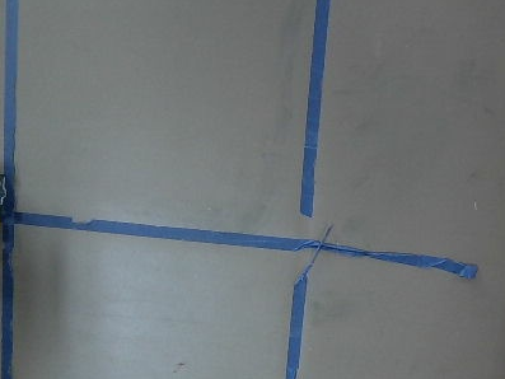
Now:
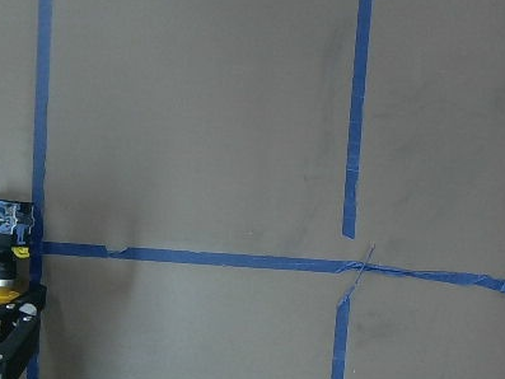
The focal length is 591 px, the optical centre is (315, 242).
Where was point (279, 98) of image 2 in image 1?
[237, 73]
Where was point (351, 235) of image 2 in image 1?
[309, 214]
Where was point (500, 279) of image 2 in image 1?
[461, 262]
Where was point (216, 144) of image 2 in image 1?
[176, 119]
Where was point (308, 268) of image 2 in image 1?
[266, 246]
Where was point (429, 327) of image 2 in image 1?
[386, 308]
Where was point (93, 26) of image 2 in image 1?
[58, 0]
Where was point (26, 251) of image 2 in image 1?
out of view
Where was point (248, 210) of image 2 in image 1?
[207, 186]
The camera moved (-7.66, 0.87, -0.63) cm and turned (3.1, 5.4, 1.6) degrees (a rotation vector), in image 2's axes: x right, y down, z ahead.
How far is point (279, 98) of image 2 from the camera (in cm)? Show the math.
Match in image 1: (237, 73)
Lens distortion: small
Without the rotation = (237, 73) rotated by (-3.1, -5.4, -1.6) degrees = (177, 108)
Parallax in x = 177 - 279 = -102 px
Pixels from centre = 177 - 315 = -138 px
Depth = (focal length · move right - pixels from centre · move ahead) / parallax = (591 · (-7.66) - (-138) · (-0.63)) / (-102) = (-4527.06 - 86.94) / (-102) = -4614 / (-102) = 45.2 cm
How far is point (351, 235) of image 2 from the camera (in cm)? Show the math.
Match in image 1: (309, 214)
Lens distortion: small
Without the rotation = (309, 214) rotated by (-3.1, -5.4, -1.6) degrees = (253, 247)
Parallax in x = 253 - 351 = -98 px
Pixels from centre = 253 - 315 = -62 px
Depth = (focal length · move right - pixels from centre · move ahead) / parallax = (591 · (-7.66) - (-62) · (-0.63)) / (-98) = (-4527.06 - 39.06) / (-98) = -4566.12 / (-98) = 46.6 cm
